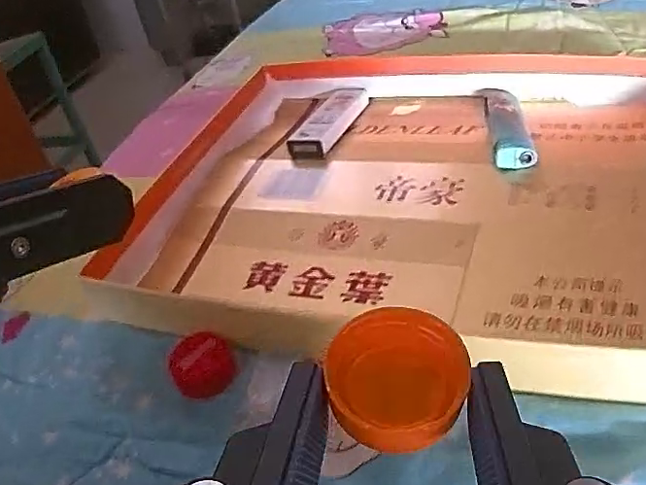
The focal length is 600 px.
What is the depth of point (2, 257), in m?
0.113
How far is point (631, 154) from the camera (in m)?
0.317
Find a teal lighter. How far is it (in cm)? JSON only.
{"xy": [501, 109], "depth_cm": 35.5}
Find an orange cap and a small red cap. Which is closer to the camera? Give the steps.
Orange cap: pixel (399, 367), depth ≈ 12.1 cm
Small red cap: pixel (199, 363), depth ≈ 24.8 cm
Comparison: 12.1 < 24.8
Answer: orange cap
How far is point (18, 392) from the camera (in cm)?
26.0
